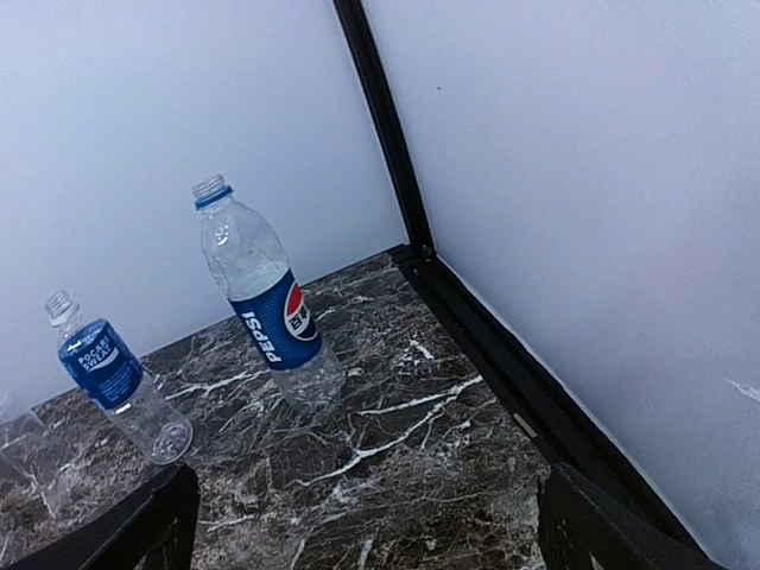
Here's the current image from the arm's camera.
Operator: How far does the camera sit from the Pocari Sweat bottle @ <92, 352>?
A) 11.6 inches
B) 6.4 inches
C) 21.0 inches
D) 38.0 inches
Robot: A
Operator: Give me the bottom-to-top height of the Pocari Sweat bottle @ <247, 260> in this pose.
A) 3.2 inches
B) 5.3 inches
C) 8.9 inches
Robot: C
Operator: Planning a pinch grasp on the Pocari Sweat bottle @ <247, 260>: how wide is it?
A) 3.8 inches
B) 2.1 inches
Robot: B
